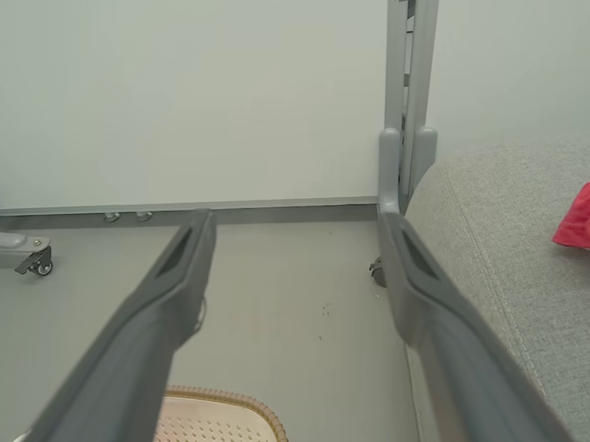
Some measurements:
Q: What's the depth of the spot at pixel (x=559, y=147) in this frame? Use cm.
A: 44.8
Q: Kindly provide the distance between the spot at pixel (x=326, y=198) and the spot at pixel (x=4, y=300). Use cm.
A: 71.4
Q: Estimate how far from the lens the spot at pixel (x=153, y=46) is. Use cm.
A: 71.5
Q: Could you tell me how far apart the spot at pixel (x=39, y=103) and the spot at pixel (x=432, y=101) really are? Use cm.
A: 77.7
Q: please estimate depth for the spot at pixel (x=211, y=168)
Use cm.
A: 86.4
Q: Distance of the spot at pixel (x=432, y=101) from the lens? Use cm.
A: 75.0
Q: What depth does the camera see the spot at pixel (x=326, y=198) at? Use cm.
A: 89.5
Q: How far is the spot at pixel (x=211, y=168) away from the spot at pixel (x=153, y=46)? Use cm.
A: 26.7
